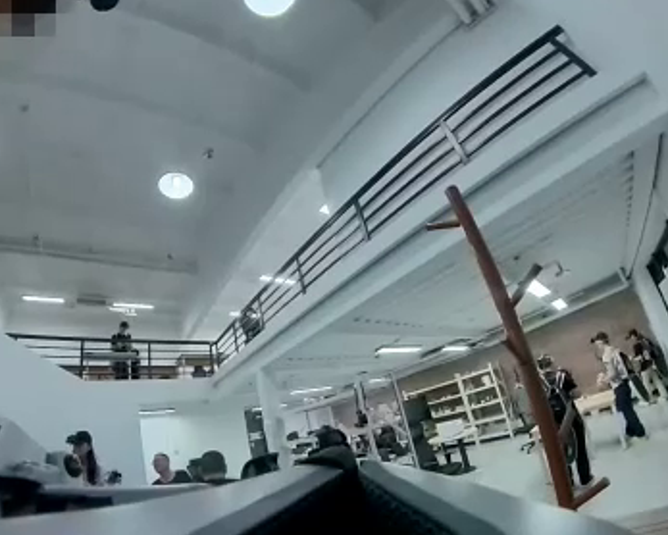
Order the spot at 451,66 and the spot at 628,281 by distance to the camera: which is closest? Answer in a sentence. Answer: The spot at 451,66 is closer.
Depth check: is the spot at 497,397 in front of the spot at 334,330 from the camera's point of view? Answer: no
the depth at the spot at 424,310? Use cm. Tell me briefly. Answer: Roughly 441 cm.
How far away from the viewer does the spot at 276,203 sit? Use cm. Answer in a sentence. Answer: It's 501 cm away.
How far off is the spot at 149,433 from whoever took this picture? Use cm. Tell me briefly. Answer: 551 cm from the camera.
